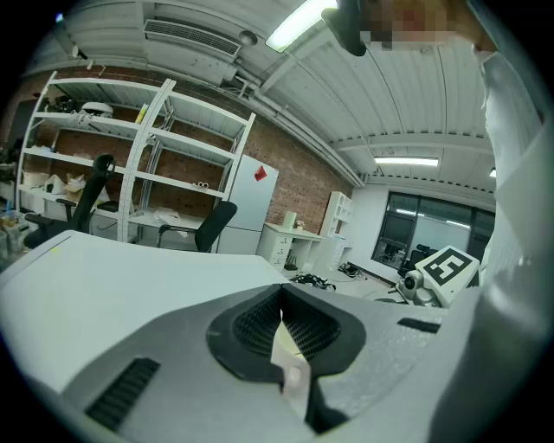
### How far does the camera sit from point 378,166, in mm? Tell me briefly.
Point 378,166 has a depth from the camera of 2823 millimetres.

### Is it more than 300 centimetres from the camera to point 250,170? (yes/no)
no

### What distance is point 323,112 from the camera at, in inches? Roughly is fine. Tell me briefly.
Relative to the camera, point 323,112 sits at a depth of 73 inches.

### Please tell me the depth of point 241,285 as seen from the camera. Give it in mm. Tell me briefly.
In camera coordinates, point 241,285 has a depth of 362 millimetres.

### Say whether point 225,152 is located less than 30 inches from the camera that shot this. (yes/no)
no

